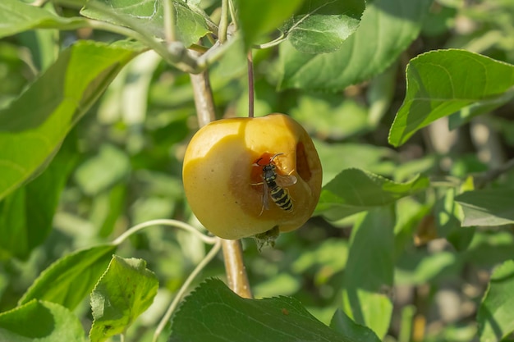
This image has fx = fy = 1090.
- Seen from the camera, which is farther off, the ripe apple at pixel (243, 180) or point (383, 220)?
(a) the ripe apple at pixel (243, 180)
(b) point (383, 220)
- b
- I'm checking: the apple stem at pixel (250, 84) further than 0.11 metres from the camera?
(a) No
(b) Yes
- b
